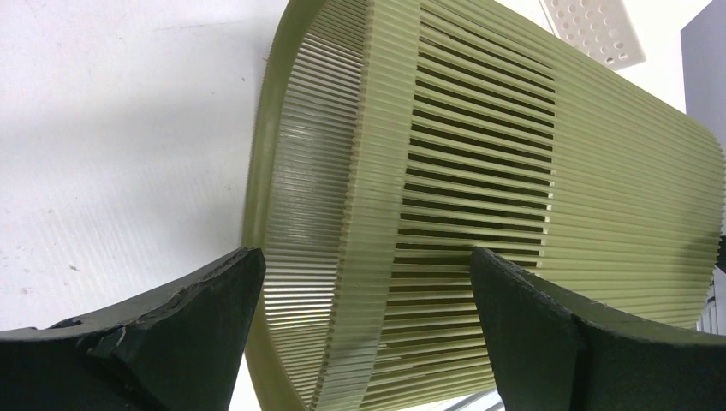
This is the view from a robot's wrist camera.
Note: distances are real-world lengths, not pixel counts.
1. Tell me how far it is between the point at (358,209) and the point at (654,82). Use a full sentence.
The straight-line distance between the point at (358,209) and the point at (654,82) is 63.6 centimetres.
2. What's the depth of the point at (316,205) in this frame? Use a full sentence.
The estimated depth of the point at (316,205) from the camera is 28.7 centimetres.
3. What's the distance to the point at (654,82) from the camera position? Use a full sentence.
The scene depth at the point at (654,82) is 55.0 centimetres.
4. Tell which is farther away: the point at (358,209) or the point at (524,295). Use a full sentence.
Between the point at (358,209) and the point at (524,295), the greater distance from the camera belongs to the point at (358,209).
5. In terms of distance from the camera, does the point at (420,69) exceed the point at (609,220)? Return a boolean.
False
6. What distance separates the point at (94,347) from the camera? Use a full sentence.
The camera sees the point at (94,347) at a depth of 6.0 centimetres.
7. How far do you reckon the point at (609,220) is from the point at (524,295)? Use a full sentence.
The segment joining the point at (609,220) and the point at (524,295) has a length of 12.8 centimetres.
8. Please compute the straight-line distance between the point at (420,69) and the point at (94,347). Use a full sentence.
Going straight from the point at (420,69) to the point at (94,347) covers 12.0 centimetres.
